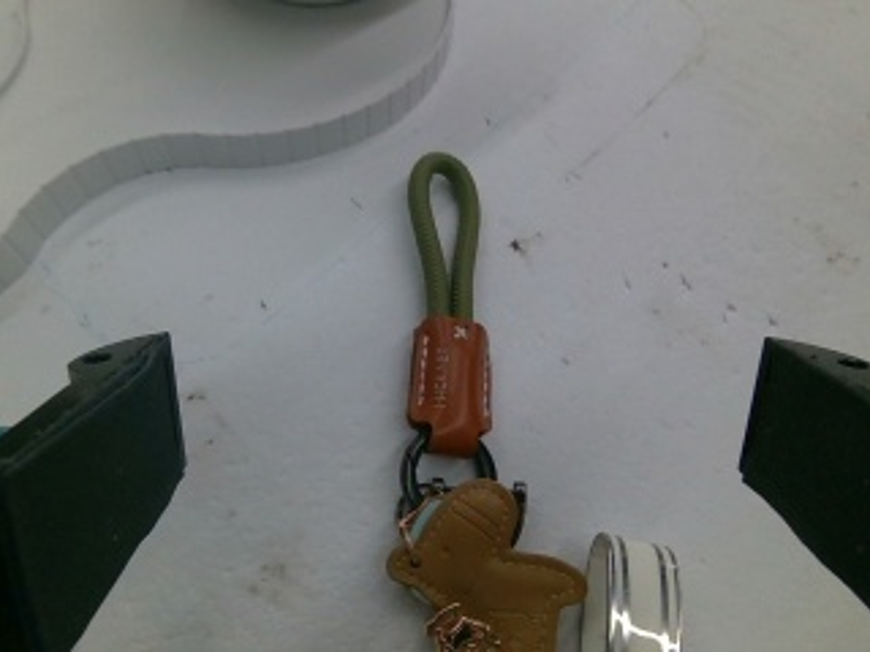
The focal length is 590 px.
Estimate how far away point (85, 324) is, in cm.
17.8
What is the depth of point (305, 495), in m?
0.16
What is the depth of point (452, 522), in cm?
14.6
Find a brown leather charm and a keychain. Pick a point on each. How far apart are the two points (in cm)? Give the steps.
Brown leather charm: pixel (447, 408), depth ≈ 16.0 cm
Keychain: pixel (496, 590), depth ≈ 14.4 cm
Gap in the image plane ≈ 4.4 cm
Depth gap = 16.0 - 14.4 = 1.6 cm
Total distance = √(gap in the image plane² + depth gap²) = √(4.4² + 1.6²) = 4.7 cm
